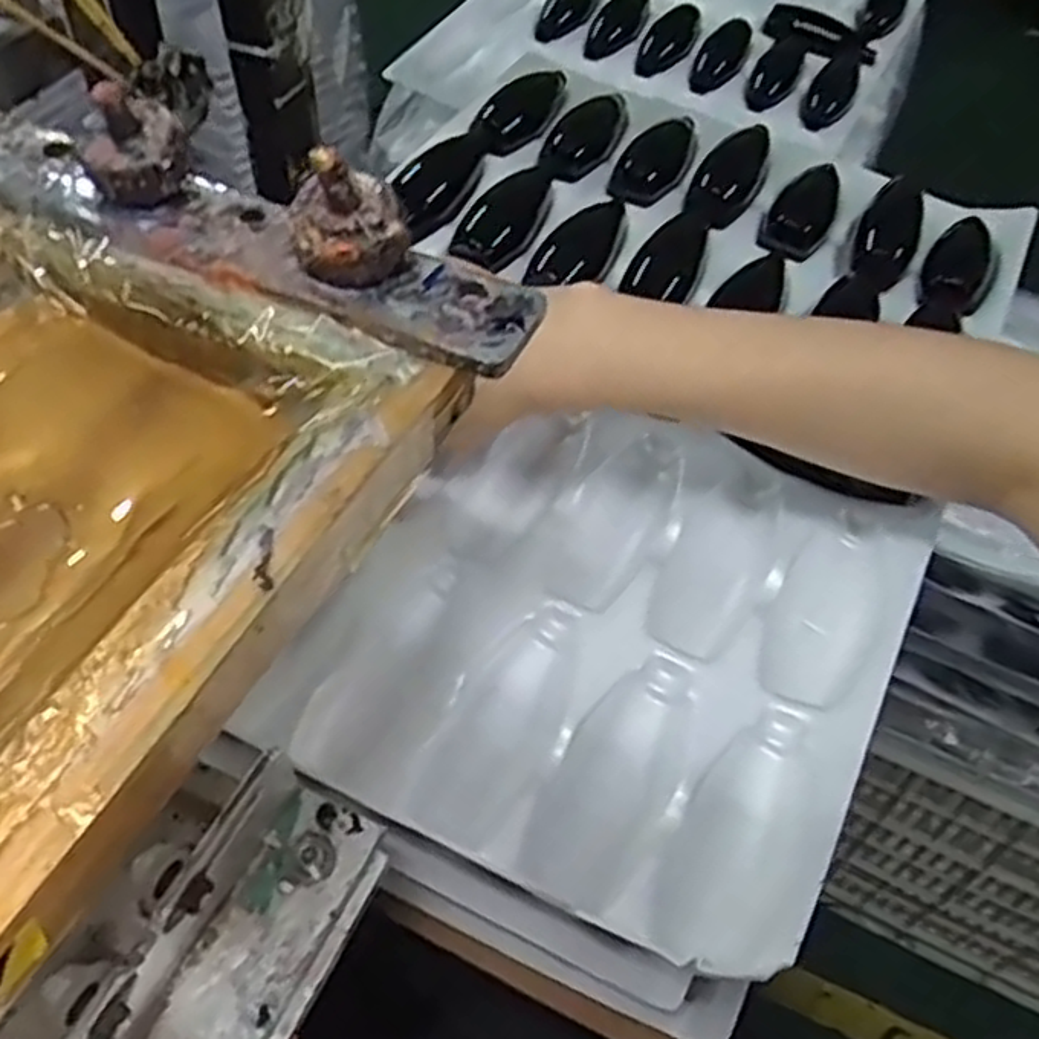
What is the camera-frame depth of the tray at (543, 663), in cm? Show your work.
Edge pixels: (242, 703), (820, 891)
Real size parallel to the image plane ≈ 25.6 cm
Apparent size = √((820 - 242)² + (891 - 703)²) = 608 px
Focal length ≈ 980 px
Distance from the camera = focal length × real size / apparent size = 980 × 25.6 / 608 = 41.3 cm
